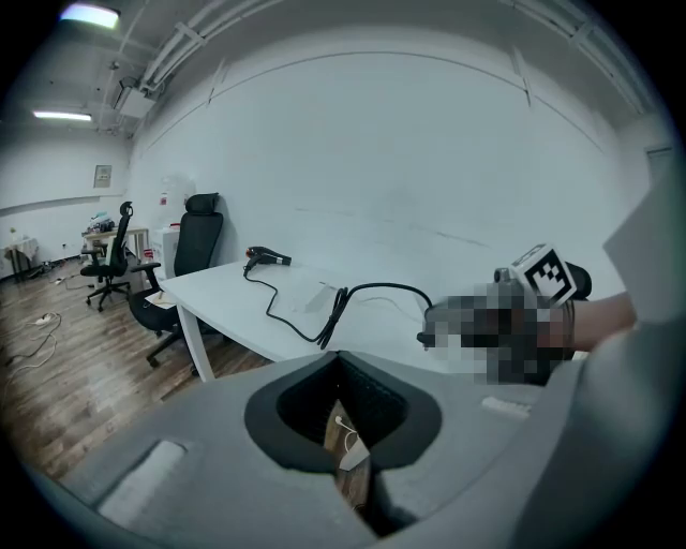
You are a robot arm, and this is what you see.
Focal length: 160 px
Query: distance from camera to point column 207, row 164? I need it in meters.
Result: I'd say 0.975 meters.
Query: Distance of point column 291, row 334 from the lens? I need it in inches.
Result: Estimated at 13.9 inches.
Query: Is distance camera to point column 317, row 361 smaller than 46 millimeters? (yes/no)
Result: no
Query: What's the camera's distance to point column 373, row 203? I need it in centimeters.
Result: That's 73.7 centimeters.
